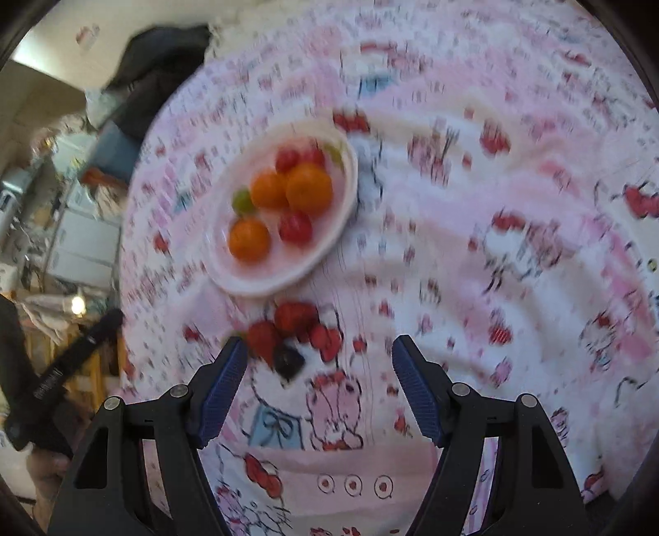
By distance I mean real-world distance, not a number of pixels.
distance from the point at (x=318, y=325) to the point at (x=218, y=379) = 12.9 centimetres
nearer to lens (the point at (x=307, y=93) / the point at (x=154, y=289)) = the point at (x=307, y=93)
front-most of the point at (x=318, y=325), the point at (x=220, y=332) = the point at (x=318, y=325)
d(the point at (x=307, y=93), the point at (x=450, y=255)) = 27.7 centimetres
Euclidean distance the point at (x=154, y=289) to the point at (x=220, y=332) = 18.7 centimetres
